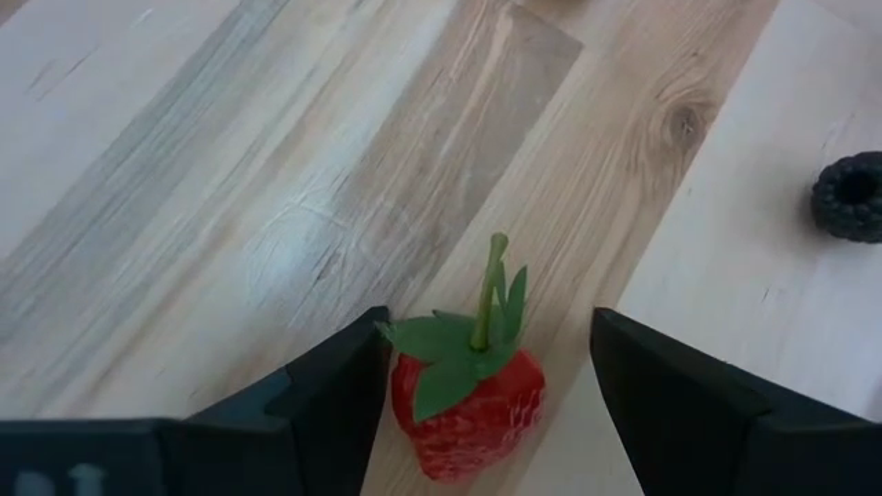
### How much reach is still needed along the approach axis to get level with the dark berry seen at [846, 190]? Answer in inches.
approximately 0.6 in

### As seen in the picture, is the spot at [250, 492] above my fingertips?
no

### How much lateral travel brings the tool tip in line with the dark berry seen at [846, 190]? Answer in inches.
3.7 in right

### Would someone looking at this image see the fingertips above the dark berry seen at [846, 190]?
no

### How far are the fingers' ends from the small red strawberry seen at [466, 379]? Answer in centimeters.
approximately 1.9 cm

